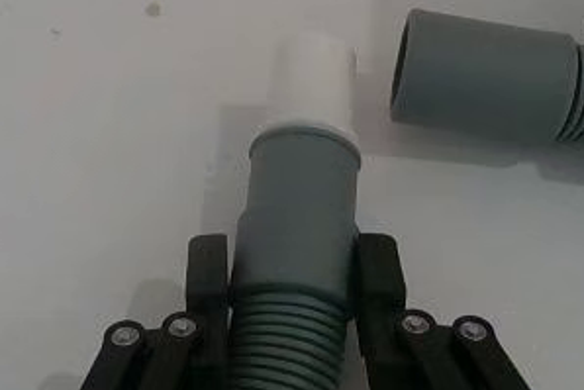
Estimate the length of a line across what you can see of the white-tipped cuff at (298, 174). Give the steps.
True span ≈ 2.2 cm
Edge pixels: (251, 169), (356, 181)
Span in pixels = sqrt((356 - 251)^2 + (181 - 169)^2) = 106 px
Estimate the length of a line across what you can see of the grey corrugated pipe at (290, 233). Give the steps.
True span ≈ 2.3 cm
Edge pixels: (238, 227), (351, 241)
Span in pixels = sqrt((351 - 238)^2 + (241 - 227)^2) = 114 px
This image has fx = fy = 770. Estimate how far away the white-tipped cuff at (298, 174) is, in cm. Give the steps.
Distance from the camera = focal length * true span / span in pixels = 770 * 2.2 / 106 = 16.0 cm
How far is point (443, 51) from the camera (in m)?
0.167
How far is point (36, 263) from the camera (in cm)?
18.4
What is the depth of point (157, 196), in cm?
19.5
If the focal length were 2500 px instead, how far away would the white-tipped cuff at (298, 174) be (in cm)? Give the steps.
Distance from the camera = focal length * true span / span in pixels = 2500 * 2.2 / 106 = 51.9 cm
